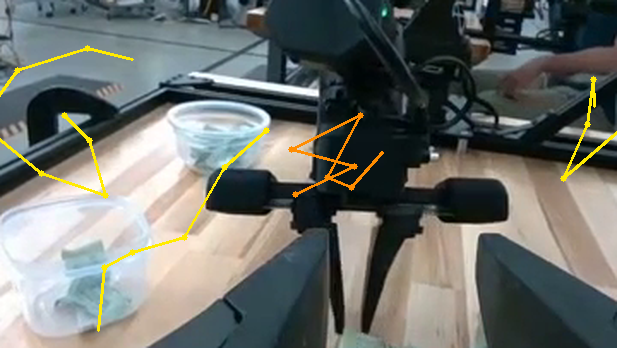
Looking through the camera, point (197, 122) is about 63.5 cm away.
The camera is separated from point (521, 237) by 52.0 cm.
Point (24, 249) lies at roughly 40.6 cm from the camera.
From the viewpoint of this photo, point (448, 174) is 65.2 cm away.
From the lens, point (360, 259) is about 46.1 cm away.
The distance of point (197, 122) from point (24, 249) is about 26.5 cm.
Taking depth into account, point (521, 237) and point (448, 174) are 15.1 cm apart.
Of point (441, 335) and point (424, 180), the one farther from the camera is point (424, 180).
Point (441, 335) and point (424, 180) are 27.0 cm apart.
